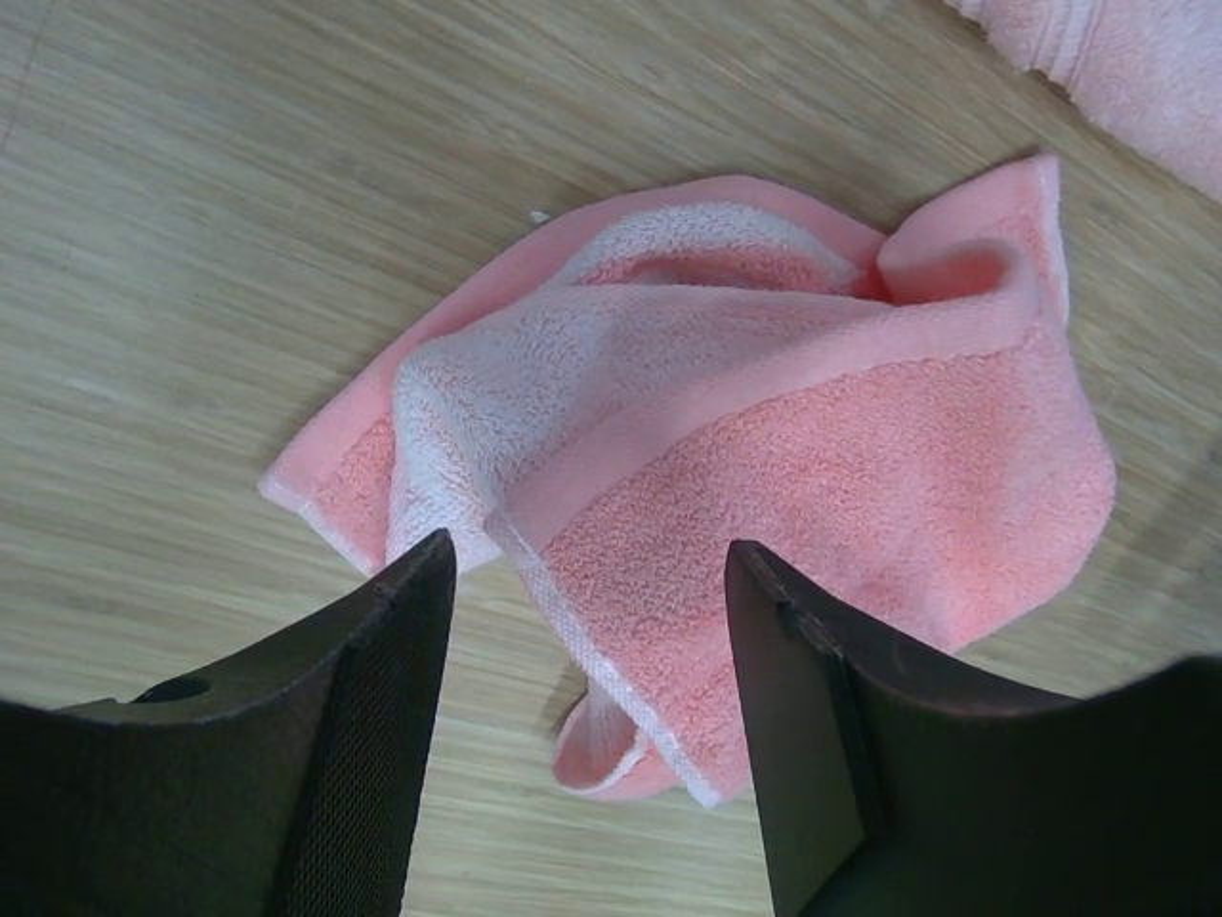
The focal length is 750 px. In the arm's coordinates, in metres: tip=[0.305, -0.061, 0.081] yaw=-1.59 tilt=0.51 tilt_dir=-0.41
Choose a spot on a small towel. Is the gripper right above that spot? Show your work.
Small towel: pixel (694, 367)
Spot straight below the gripper: (579, 513)
Offset right in the picture ≈ 0.028 m
Offset up in the picture ≈ 0.029 m
Picture right, in the arm's axes = (cos(yaw), sin(yaw)) = (cos(-1.59), sin(-1.59)) = (-0.019, -1.000)
Picture up, in the arm's axes = (-sin(yaw), cos(yaw)) = (1.000, -0.019)
Move = offset right × picture right + offset up × picture up = 0.028 × (-0.019, -1.000) + 0.029 × (1.000, -0.019) = (0.028, -0.029) m
Target = tip + move = (0.305, -0.061) + (0.028, -0.029) = (0.333, -0.090) m
Length of the move = √(0.028² + (-0.029)²) = 0.040 m
Lined up (within 0.02 m)? 0.040 ≥ 0.02, so no
